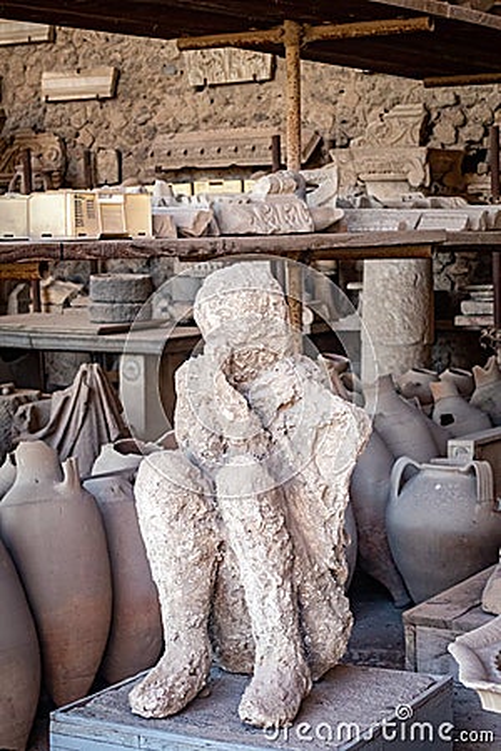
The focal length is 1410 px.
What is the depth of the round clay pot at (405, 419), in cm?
464.1
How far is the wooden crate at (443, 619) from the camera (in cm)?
342.4
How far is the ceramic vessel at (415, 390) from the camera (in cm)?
542.6
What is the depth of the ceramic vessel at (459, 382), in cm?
544.9
